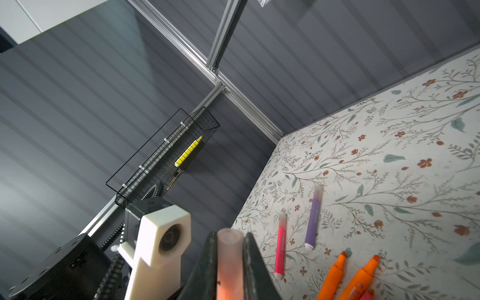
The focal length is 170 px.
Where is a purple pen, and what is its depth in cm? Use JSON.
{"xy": [313, 216], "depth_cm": 33.7}
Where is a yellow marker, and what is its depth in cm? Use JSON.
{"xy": [188, 151], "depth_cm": 52.6}
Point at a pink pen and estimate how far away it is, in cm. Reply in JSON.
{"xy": [280, 245], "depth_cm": 35.7}
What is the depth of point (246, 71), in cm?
69.7
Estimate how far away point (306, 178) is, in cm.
45.3
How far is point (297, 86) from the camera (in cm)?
60.4
